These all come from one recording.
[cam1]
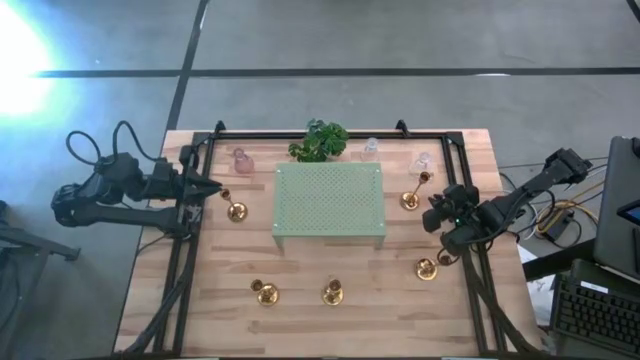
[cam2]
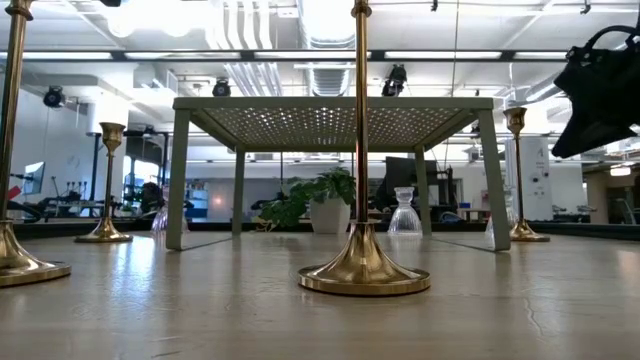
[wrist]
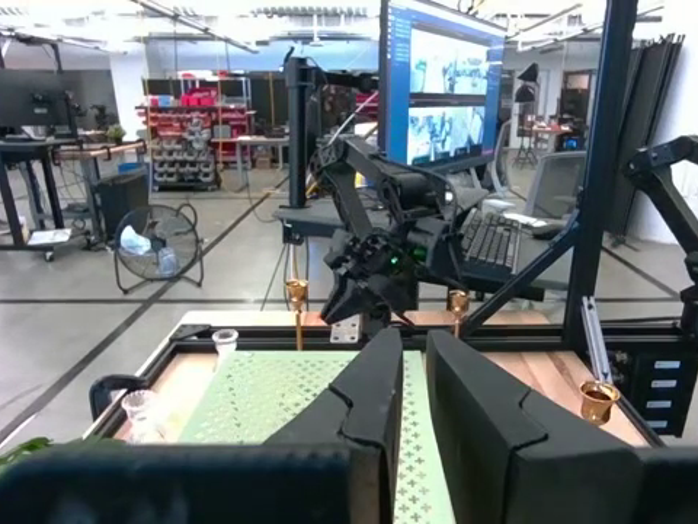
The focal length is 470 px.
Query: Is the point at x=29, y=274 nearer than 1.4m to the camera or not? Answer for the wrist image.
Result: No
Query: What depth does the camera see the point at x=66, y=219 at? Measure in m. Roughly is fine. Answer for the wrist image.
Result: 3.6m
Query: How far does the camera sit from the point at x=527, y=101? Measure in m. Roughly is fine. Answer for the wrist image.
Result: 3.8m
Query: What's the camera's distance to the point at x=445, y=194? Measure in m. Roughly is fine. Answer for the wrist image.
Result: 0.7m
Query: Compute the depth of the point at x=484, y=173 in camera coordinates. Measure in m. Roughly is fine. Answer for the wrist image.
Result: 1.4m
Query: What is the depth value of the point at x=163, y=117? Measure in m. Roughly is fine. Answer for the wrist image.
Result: 4.1m
